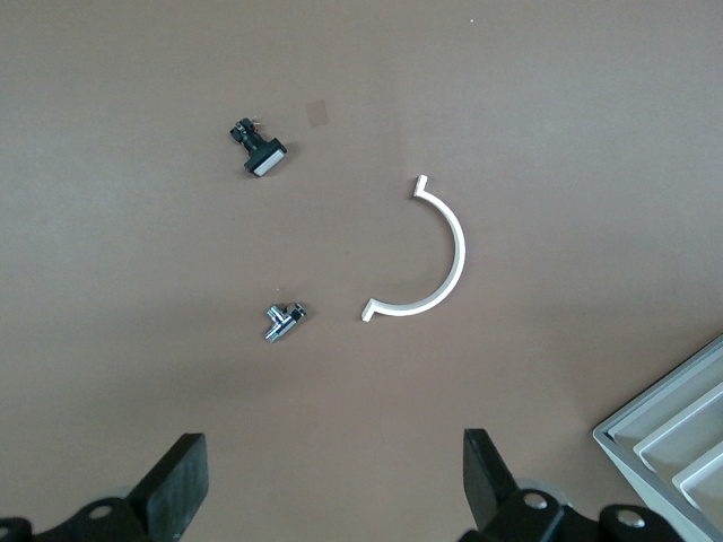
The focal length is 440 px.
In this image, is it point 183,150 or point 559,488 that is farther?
point 559,488

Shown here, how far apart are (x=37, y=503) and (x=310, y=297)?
468 mm

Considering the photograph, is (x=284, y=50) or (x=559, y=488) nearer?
(x=284, y=50)

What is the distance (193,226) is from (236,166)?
3.61 inches

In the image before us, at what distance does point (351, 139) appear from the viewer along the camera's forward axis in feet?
1.75

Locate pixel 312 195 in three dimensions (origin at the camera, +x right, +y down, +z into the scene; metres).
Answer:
(-0.065, -0.099, 0.542)

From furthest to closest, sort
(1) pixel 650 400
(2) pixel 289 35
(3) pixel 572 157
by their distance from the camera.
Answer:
(1) pixel 650 400
(3) pixel 572 157
(2) pixel 289 35

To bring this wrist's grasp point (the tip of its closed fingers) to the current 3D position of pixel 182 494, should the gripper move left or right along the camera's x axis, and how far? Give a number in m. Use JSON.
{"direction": "left", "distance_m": 0.044}

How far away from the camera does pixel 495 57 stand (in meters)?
0.52

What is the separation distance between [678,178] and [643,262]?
11.3cm

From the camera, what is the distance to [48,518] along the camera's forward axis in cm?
59.4

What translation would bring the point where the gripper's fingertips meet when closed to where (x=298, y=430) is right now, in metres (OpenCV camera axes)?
(-0.079, 0.146, 0.424)

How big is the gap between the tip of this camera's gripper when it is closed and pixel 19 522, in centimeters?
9.4

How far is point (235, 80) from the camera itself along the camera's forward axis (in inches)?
20.36

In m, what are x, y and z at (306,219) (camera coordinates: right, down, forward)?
(-0.073, -0.070, 0.546)

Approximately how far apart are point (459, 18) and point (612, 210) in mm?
306

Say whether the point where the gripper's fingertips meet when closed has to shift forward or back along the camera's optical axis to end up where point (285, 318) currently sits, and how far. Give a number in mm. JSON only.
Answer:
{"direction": "forward", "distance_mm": 383}

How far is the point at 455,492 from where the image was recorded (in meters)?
0.61

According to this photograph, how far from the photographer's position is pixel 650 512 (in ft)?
0.32

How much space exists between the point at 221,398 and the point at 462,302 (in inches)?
13.42

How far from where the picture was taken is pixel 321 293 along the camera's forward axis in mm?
560

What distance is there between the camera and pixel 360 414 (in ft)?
1.93

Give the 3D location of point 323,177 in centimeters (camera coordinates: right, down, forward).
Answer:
(-5.1, -12.1, 53.9)

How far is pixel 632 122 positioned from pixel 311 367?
1.678ft

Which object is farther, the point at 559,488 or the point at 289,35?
the point at 559,488

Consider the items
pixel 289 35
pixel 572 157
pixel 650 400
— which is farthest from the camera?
pixel 650 400

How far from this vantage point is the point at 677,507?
43.0cm
